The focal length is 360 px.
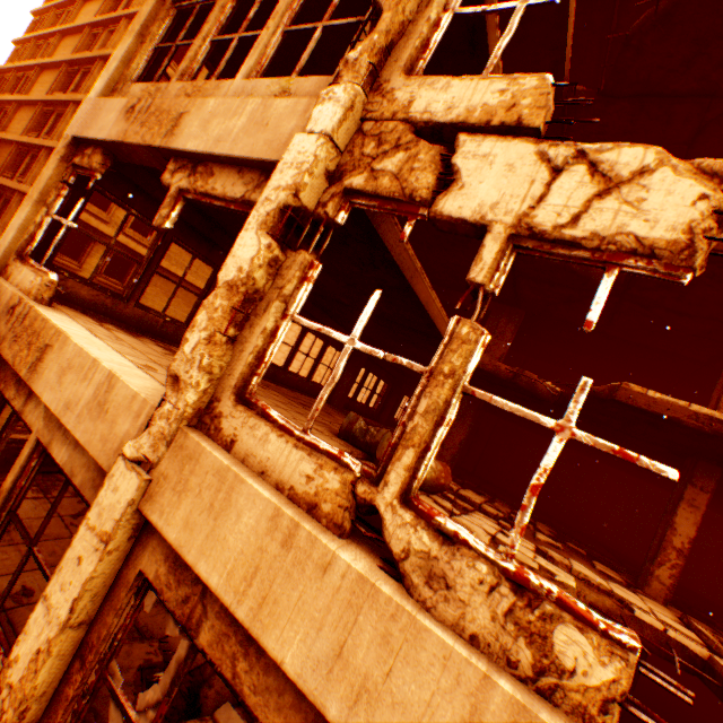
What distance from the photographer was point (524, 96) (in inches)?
98.0

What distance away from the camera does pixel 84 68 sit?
22.5 metres

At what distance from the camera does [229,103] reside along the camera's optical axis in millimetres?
3805

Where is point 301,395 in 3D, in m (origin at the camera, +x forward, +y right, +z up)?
(11.12, -1.86, -1.06)

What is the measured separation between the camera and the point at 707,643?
4.89 metres

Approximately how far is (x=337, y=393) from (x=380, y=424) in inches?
167

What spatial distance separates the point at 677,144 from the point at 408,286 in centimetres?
733

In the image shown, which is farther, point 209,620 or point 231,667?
point 209,620

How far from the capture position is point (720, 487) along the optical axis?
27.8 ft

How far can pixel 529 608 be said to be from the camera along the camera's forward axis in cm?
167

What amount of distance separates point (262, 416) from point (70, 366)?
2.39m

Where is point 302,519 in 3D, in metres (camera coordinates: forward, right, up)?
(2.15, -0.35, -0.94)

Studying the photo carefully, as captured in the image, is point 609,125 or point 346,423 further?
point 609,125

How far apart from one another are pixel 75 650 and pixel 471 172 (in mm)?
4524

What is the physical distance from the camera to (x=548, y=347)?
13.8 meters

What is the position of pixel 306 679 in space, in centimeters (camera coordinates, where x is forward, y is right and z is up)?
(187, -28, -164)

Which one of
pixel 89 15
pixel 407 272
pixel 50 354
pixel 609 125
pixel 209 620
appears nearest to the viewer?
pixel 209 620

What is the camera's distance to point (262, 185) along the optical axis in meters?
3.41

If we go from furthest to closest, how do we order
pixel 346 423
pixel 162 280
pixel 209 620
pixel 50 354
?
pixel 162 280, pixel 346 423, pixel 50 354, pixel 209 620

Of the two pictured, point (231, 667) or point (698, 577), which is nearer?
point (231, 667)

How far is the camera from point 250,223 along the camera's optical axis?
299cm

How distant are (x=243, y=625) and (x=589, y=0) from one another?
13.4 metres

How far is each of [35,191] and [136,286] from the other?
6.42 ft
